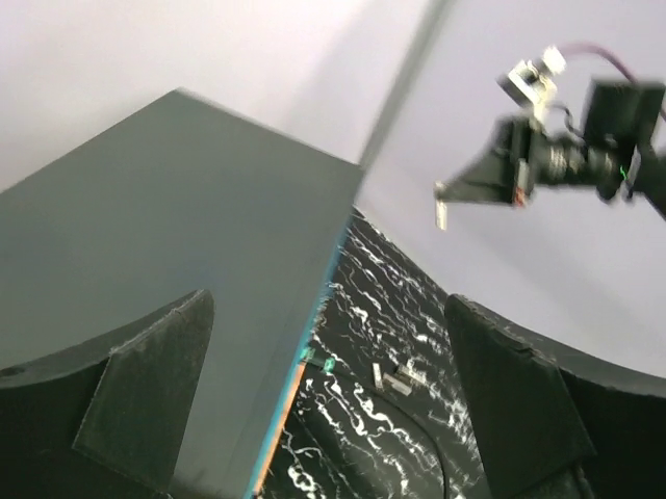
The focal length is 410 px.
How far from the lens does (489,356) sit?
0.358 ft

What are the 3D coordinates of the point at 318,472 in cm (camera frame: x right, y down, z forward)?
(-2.2, 31.5, 57.9)

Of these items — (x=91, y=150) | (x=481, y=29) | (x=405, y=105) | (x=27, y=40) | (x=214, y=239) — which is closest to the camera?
(x=214, y=239)

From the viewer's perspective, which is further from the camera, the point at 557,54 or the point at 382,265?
the point at 382,265

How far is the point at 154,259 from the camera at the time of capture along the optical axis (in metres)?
0.348

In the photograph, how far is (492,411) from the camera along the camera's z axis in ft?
0.351

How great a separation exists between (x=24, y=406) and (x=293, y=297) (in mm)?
312

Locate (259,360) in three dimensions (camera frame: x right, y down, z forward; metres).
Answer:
(-0.058, 0.083, 0.316)

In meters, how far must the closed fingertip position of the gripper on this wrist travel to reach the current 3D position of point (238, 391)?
0.178

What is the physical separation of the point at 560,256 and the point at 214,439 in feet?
2.667

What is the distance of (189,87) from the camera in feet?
2.043

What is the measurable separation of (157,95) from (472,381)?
2.049 feet

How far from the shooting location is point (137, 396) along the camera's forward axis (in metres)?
0.094

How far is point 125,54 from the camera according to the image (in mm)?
526

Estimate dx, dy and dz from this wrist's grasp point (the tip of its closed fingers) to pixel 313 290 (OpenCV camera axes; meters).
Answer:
(-0.018, 0.016, 0.237)

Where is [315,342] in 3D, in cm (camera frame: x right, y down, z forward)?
(-3.4, 16.4, 74.4)

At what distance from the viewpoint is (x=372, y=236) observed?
3.437ft

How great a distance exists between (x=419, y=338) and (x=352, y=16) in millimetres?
642

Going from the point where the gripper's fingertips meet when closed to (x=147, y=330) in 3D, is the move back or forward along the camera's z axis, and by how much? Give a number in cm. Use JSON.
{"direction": "back", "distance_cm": 4.7}

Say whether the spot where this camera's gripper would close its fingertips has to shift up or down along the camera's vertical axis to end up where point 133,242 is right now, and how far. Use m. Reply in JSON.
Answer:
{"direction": "up", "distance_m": 0.029}

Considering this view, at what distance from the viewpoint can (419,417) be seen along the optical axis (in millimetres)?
707

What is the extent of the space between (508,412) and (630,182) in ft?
1.461

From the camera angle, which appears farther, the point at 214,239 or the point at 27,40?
the point at 27,40

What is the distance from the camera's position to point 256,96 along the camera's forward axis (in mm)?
726

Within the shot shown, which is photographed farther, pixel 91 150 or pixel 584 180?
pixel 584 180

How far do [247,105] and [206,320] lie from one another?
0.659m

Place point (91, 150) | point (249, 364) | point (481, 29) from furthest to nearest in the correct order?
point (481, 29), point (91, 150), point (249, 364)
